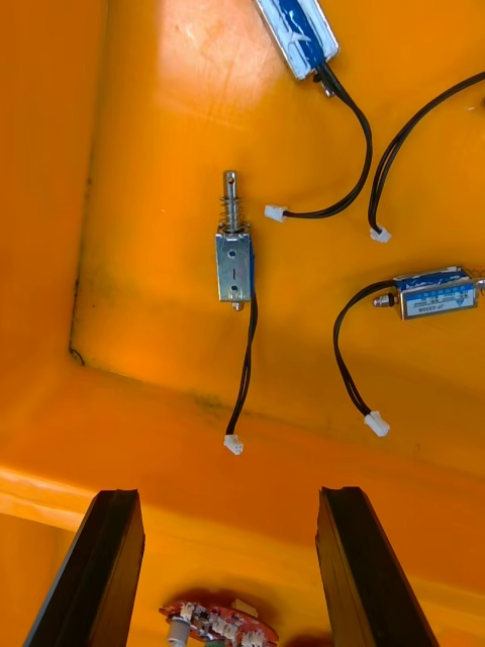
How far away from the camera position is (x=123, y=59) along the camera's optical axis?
14.2cm

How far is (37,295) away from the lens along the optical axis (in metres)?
0.160

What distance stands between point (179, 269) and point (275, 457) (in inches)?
4.09

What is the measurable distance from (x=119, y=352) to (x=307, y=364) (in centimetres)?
9.6

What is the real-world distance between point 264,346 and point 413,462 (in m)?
0.112

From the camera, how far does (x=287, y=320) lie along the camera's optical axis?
18.7 centimetres

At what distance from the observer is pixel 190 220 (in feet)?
0.551

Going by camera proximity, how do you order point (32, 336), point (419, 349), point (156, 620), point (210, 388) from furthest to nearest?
point (156, 620) > point (210, 388) > point (419, 349) > point (32, 336)

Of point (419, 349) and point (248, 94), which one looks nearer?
point (248, 94)

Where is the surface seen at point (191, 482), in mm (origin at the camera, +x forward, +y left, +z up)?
(173, 18, -74)

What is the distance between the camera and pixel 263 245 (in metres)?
0.170

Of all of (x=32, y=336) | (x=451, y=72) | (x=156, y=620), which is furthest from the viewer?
(x=156, y=620)

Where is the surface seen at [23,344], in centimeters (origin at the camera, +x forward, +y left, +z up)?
(16.1, 8.5, -1.2)

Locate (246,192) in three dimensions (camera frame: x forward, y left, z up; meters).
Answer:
(0.160, -0.005, 0.049)

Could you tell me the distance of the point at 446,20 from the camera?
0.129m

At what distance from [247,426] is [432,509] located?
10.1 centimetres

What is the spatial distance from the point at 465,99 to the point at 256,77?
0.074m

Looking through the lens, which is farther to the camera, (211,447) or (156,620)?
(156,620)

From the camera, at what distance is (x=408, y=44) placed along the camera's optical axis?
13.2cm

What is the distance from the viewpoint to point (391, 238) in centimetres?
16.4

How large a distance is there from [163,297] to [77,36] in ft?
0.338

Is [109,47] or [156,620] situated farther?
[156,620]

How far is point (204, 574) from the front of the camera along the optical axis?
0.293 m
